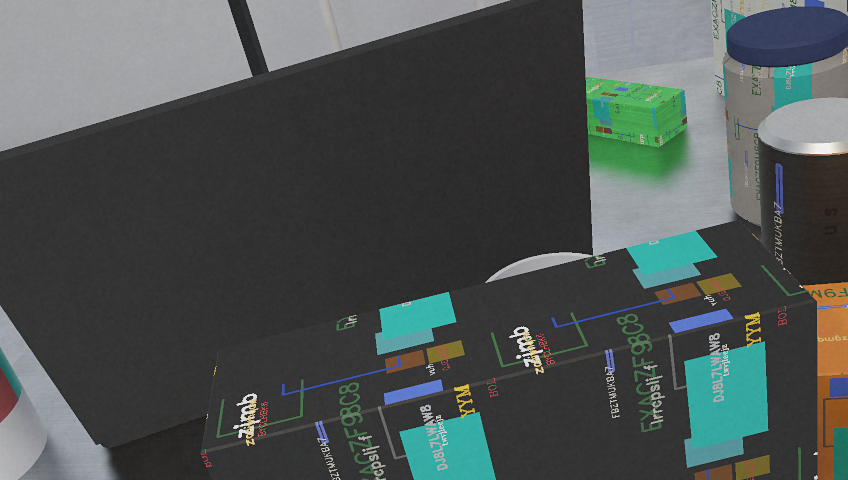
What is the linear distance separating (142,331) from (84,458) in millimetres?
112

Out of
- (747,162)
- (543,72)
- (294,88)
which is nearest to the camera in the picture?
(294,88)

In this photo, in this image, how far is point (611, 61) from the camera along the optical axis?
1.935 m

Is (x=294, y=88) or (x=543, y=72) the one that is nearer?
(x=294, y=88)

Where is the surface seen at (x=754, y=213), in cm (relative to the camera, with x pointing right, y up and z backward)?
(22.9, 1.8, -60.8)

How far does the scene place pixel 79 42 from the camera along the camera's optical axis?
372.4 centimetres

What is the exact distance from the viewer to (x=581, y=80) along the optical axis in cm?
49.5

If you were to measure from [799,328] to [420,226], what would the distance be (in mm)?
268

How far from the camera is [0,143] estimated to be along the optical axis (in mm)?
3898

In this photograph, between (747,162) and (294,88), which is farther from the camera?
(747,162)

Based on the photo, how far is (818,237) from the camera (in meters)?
0.472

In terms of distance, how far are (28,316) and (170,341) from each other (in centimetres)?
8.0

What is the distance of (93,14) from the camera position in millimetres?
3676

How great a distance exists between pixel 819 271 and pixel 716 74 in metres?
0.382

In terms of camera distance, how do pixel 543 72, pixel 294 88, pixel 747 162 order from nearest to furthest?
1. pixel 294 88
2. pixel 543 72
3. pixel 747 162

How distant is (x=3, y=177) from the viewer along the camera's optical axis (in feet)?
1.399

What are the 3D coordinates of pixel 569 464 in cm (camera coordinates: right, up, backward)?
(5.1, -7.9, -30.8)

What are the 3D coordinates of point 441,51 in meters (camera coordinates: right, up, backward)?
(0.009, 0.098, -0.457)

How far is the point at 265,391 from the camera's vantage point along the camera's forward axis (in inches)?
12.17

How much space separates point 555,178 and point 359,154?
0.418ft

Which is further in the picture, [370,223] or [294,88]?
[370,223]

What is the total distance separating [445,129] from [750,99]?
0.216 metres

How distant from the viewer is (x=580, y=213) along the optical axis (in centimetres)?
55.8
